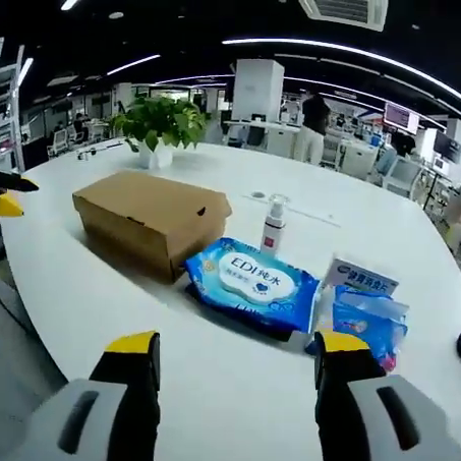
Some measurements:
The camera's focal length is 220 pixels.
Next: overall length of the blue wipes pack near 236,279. About 172 mm, I think.
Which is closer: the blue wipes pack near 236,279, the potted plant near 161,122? The blue wipes pack sits closer.
